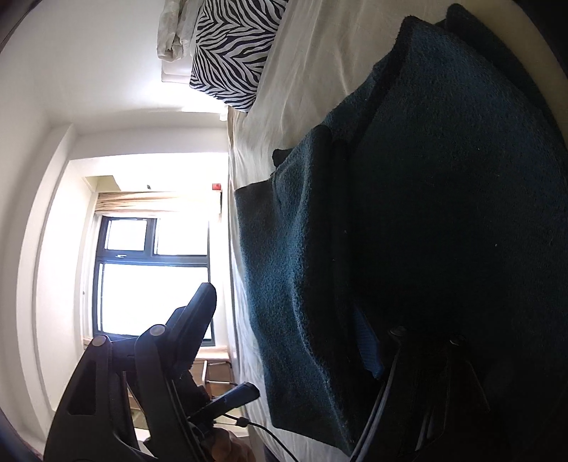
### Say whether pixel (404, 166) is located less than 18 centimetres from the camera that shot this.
Yes

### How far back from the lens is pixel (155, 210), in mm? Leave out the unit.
2610

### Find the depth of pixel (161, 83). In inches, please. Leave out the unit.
60.8

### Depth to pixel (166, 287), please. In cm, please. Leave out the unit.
246.6

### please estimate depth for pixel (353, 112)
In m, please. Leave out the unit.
0.131

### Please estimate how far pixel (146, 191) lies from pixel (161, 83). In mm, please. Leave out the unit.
1519

